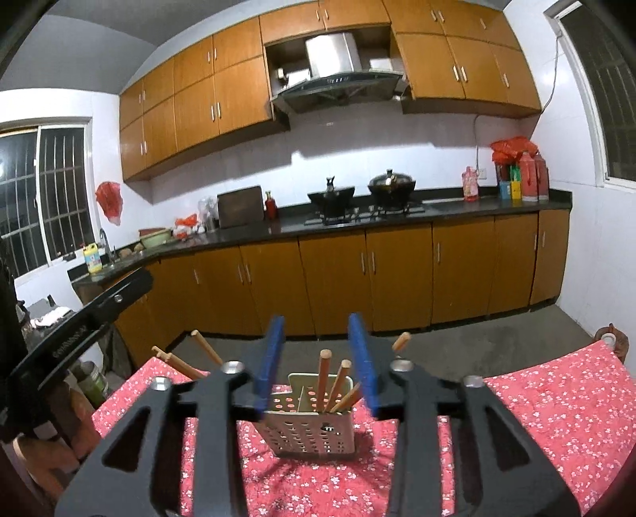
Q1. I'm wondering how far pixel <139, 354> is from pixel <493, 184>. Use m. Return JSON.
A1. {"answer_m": 2.98}

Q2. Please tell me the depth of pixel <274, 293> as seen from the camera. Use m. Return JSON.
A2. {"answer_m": 1.53}

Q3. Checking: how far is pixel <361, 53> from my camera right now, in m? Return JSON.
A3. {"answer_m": 1.43}

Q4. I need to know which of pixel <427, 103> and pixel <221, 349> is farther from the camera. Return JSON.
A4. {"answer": "pixel <221, 349>"}

